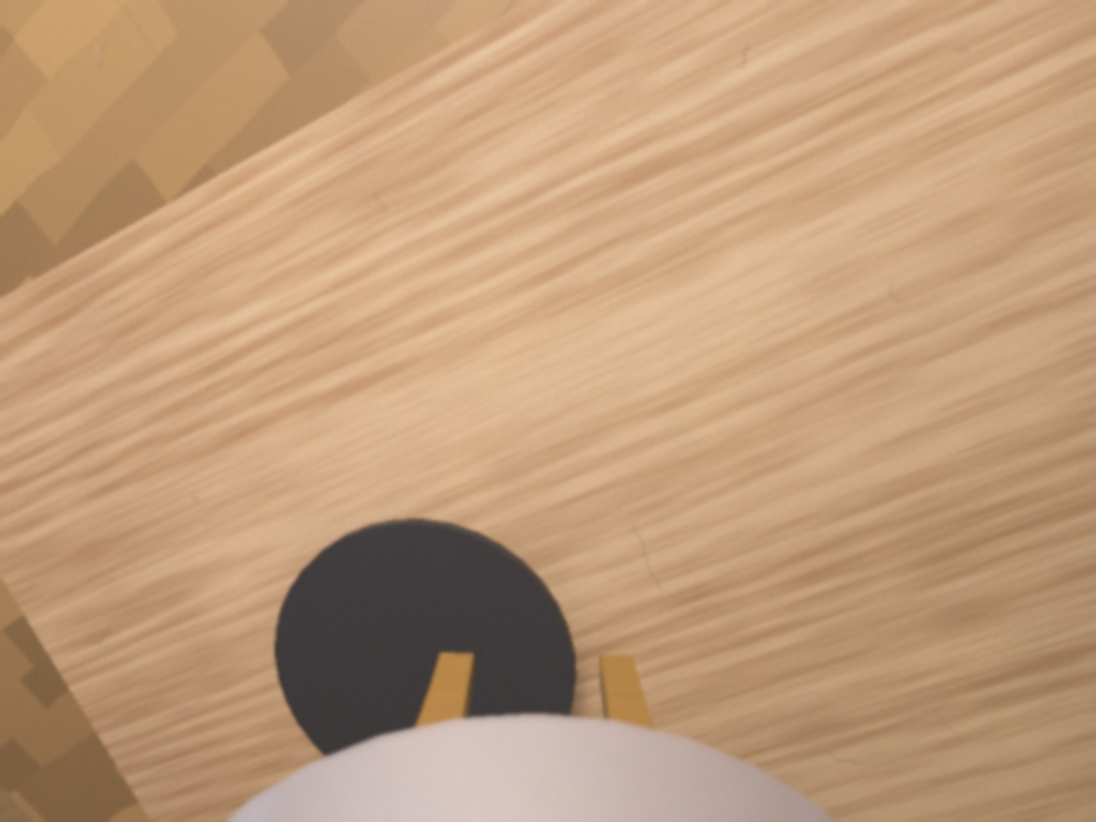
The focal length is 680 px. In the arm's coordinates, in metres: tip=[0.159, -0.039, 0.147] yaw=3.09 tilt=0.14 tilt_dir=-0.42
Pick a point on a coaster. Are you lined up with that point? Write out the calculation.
Coaster: pixel (397, 628)
Going straight down, the gripper lands at: (565, 540)
Error right in the image ≈ -0.048 m
Error up in the image ≈ -0.027 m
Image right, in the arm's axes = (cos(yaw), sin(yaw)) = (cos(3.09), sin(3.09)) = (-0.999, 0.052)
Image up, in the arm's axes = (-sin(yaw), cos(yaw)) = (-0.052, -0.999)
Move = error right × image right + error up × image up = -0.048 × (-0.999, 0.052) + (-0.027) × (-0.052, -0.999) = (0.049, 0.024) m
New position = tip + move = (0.159, -0.039) + (0.049, 0.024) = (0.208, -0.015) m
Length of the move = √(0.049² + 0.024²) = 0.055 m
Lined up (within 0.02 m)? 0.055 ≥ 0.02, so no
